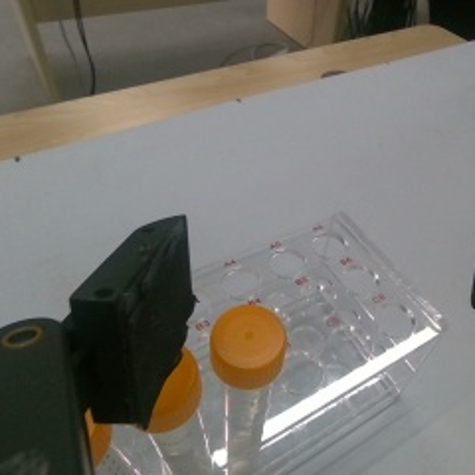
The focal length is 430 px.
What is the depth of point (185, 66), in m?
1.884
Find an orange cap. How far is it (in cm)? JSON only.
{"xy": [250, 331], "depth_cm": 11.6}
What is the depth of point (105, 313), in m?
0.063
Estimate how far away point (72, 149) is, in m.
0.350
